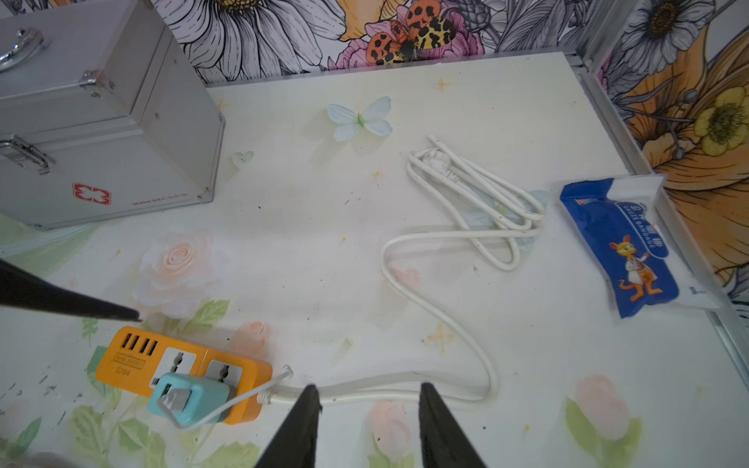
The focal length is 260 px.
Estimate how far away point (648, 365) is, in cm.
24.3
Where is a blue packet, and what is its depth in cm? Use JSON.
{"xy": [625, 241], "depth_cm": 26.0}
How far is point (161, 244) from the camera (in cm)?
34.1
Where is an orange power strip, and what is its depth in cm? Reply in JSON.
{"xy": [144, 355], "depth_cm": 25.0}
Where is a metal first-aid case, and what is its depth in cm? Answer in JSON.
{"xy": [113, 121], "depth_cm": 25.8}
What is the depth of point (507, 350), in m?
0.257
